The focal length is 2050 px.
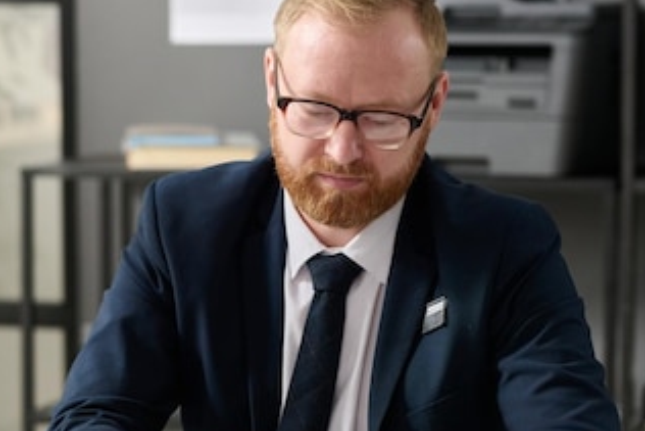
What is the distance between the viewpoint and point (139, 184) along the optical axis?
15.9 ft

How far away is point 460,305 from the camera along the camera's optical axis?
94.2 inches

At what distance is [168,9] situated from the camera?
187 inches

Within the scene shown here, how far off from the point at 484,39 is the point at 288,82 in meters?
1.77

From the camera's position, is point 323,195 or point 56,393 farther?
point 56,393

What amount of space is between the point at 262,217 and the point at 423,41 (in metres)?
0.30

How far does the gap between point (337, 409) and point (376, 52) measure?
421 millimetres

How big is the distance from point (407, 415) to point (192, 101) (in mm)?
2440

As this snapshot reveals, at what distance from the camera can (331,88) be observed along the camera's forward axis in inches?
94.0

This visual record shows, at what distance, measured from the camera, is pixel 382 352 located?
2.38 meters

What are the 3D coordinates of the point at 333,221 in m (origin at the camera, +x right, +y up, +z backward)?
(0.01, -0.01, -2.42)

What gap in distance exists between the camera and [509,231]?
2.45 metres

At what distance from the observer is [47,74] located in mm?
4875

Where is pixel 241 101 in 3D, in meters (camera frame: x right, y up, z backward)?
(-0.18, 0.26, -4.70)

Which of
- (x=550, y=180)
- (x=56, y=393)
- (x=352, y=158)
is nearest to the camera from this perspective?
(x=352, y=158)

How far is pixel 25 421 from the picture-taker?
15.3ft

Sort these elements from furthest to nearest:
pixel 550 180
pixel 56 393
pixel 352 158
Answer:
pixel 56 393
pixel 550 180
pixel 352 158

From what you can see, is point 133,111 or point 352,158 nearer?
point 352,158

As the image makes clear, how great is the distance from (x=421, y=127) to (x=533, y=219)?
18 cm

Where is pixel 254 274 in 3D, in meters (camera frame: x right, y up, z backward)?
(-0.08, -0.07, -2.48)

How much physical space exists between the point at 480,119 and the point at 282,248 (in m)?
1.75

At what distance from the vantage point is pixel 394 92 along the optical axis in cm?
240
